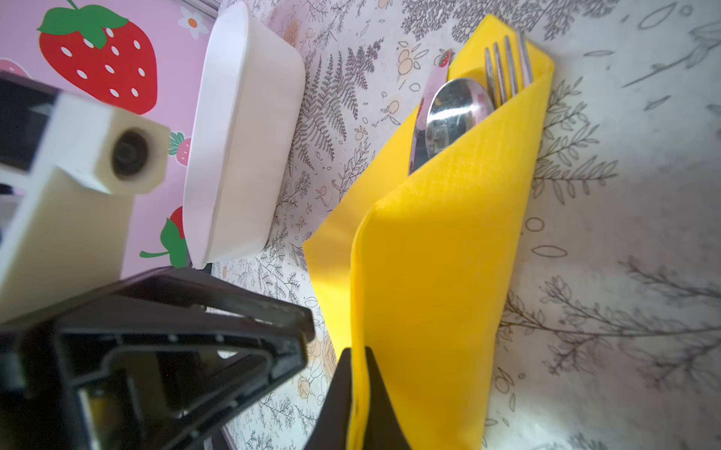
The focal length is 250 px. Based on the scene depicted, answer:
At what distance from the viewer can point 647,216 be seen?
84 millimetres

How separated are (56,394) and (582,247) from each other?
0.607ft

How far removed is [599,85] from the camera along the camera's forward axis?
9.5 cm

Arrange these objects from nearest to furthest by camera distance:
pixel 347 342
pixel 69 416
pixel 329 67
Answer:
pixel 69 416
pixel 347 342
pixel 329 67

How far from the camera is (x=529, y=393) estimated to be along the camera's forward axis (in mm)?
103

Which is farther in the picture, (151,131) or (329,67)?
(329,67)

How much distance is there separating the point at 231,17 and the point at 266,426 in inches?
15.48

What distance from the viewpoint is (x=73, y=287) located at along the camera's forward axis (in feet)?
0.358

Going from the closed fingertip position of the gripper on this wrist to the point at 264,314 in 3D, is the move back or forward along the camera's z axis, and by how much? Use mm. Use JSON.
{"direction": "forward", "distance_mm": 25}

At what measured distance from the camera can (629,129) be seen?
0.289 feet

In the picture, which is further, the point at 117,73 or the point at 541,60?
the point at 117,73

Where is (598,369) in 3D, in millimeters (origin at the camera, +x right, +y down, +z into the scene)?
(86, 50, 89)

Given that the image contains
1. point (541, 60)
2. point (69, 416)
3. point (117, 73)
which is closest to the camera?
point (69, 416)

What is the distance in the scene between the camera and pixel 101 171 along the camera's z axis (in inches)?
3.64

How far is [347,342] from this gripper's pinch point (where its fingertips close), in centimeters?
9.4

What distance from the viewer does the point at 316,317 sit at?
21.6cm

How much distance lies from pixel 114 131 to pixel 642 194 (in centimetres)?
18.7

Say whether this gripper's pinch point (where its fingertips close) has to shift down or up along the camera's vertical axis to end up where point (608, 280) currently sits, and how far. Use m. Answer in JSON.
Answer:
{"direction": "up", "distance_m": 0.030}

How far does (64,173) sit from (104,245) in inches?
1.53

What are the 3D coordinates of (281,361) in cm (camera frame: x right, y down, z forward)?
(-3.0, 5.4, 10.3)

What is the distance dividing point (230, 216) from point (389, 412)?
0.226 metres

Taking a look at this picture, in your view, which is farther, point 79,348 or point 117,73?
point 117,73

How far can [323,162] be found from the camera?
22.4 centimetres

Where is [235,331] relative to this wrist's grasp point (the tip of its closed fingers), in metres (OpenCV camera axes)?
(-0.045, -0.010, 0.002)

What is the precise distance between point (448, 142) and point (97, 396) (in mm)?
162

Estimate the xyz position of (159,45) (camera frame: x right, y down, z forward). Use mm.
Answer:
(-436, -361, 557)

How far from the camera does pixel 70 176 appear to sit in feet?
0.308
